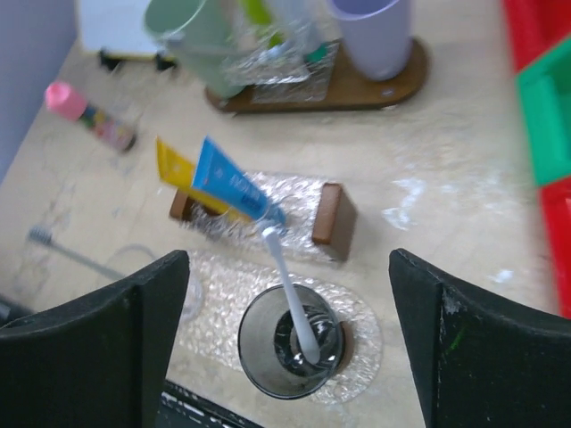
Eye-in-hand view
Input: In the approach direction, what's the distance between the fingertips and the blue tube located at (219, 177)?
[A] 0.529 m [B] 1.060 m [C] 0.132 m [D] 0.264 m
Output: [C]
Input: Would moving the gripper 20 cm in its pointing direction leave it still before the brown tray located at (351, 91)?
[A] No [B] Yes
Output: [B]
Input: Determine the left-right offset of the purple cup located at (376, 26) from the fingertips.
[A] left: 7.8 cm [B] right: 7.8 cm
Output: [B]
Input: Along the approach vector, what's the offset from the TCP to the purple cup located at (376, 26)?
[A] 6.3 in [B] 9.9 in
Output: [B]
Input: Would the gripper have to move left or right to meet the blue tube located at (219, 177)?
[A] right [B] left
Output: [B]
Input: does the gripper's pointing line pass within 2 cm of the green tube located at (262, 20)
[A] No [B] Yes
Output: [A]
